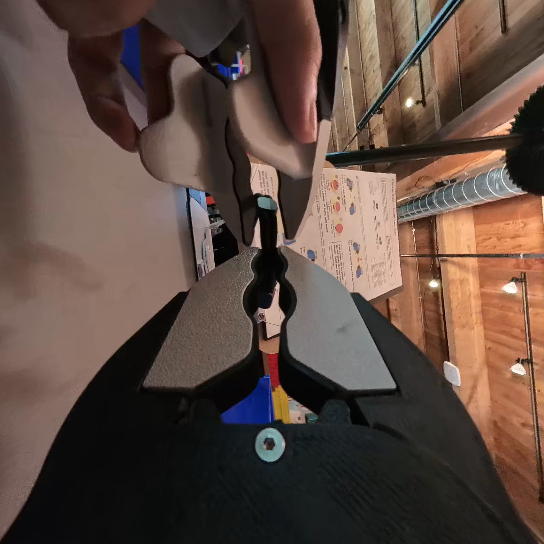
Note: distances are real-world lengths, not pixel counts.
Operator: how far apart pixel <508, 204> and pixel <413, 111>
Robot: 7.3 ft
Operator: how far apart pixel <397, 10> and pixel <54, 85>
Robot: 19.6 ft
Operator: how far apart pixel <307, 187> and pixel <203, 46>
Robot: 0.2 ft
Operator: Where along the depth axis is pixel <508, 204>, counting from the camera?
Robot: 8.9 ft
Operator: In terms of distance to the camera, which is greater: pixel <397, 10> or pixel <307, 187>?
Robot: pixel <397, 10>
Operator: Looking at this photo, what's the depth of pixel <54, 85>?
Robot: 0.5 ft
